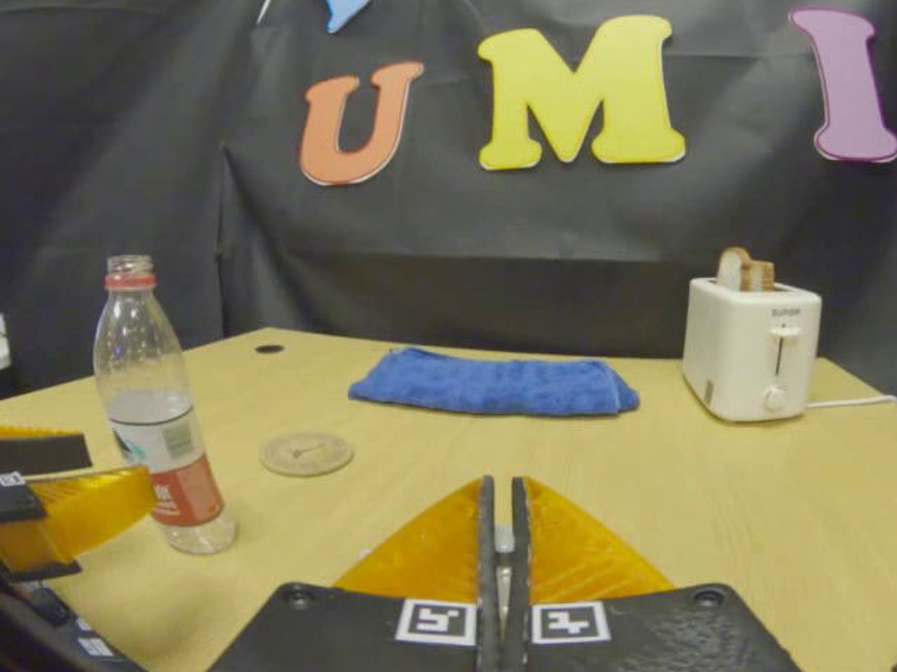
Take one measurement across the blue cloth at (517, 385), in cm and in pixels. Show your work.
Physical span ≈ 34.1 cm
Edges: (366, 375), (637, 394)
Span in pixels = √((637 - 366)² + (394 - 375)²) = 272 px
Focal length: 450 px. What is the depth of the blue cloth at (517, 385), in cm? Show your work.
Distance from the camera = focal length · physical span / span in pixels = 450 · 34.1 / 272 = 56.4 cm
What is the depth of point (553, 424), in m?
0.46
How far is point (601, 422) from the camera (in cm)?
45.7
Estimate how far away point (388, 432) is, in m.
0.42
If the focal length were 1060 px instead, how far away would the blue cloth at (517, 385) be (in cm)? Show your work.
Distance from the camera = focal length · physical span / span in pixels = 1060 · 34.1 / 272 = 132.9 cm
